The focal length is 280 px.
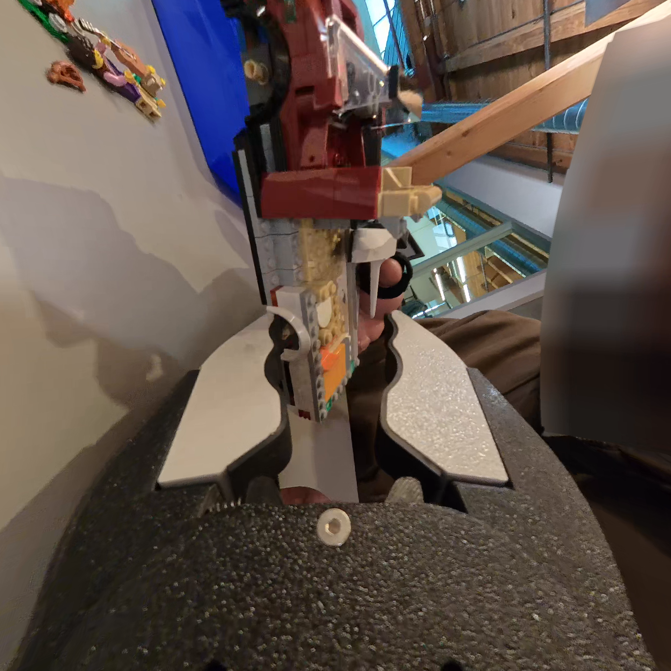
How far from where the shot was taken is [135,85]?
0.668 ft

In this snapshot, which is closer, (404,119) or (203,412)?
(203,412)

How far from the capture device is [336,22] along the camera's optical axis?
0.080 meters

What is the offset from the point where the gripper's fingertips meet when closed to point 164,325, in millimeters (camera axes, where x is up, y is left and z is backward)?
(-4, 89, -4)

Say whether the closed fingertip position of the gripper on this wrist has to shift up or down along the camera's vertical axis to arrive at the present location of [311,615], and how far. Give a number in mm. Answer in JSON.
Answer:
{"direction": "down", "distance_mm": 50}

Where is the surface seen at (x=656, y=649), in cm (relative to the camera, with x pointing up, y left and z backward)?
(-18.7, -19.2, -16.8)

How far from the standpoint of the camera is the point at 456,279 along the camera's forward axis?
4227 millimetres

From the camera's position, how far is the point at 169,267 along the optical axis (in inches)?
6.68

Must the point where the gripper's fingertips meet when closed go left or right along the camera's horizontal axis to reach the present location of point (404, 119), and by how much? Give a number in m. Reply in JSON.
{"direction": "right", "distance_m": 0.027}

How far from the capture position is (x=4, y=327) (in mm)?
89

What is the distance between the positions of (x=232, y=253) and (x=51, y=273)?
0.152 m

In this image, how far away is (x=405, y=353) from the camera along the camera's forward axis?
9.8 cm

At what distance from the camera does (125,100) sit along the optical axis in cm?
19.7

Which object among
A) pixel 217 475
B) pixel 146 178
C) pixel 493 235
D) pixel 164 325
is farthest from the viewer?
pixel 493 235

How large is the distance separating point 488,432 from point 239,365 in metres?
0.075

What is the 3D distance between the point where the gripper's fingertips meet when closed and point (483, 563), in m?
0.112

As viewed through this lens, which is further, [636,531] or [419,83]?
[419,83]

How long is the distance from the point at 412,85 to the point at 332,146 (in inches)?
1.38

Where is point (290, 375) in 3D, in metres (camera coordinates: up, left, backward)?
(-0.018, 0.021, -0.131)

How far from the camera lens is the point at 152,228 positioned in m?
0.170

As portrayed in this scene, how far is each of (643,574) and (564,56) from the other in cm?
431.9

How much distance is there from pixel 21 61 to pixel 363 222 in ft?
0.616

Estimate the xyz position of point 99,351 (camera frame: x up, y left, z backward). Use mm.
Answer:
(-6, 94, -112)

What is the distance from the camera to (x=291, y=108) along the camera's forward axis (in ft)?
0.297

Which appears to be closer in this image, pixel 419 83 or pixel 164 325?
pixel 164 325

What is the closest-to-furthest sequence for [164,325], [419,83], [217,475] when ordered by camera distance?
[217,475] < [164,325] < [419,83]

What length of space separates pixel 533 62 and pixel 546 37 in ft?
2.994
